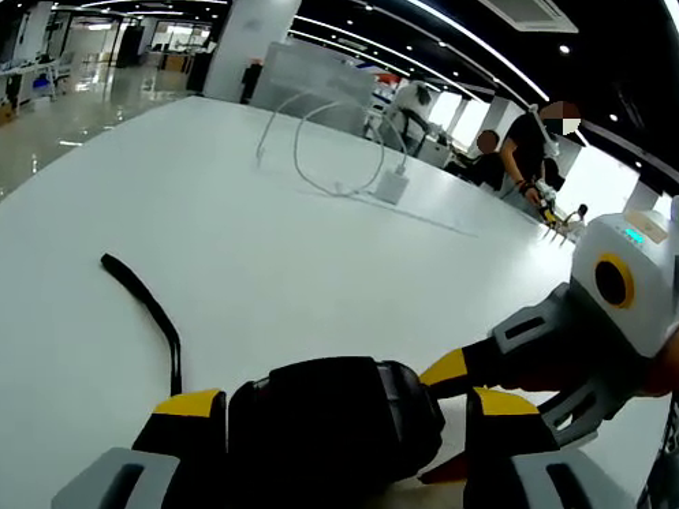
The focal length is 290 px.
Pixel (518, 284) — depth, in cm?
About 45.3 centimeters.
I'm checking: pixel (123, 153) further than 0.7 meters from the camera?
No.
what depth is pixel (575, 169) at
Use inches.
I'd estimate 166.2 inches.
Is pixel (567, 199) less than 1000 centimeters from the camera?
Yes.
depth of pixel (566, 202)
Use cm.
It's 441.6 centimeters away.
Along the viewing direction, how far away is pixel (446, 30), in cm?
The camera is 360.0 centimeters from pixel (446, 30).
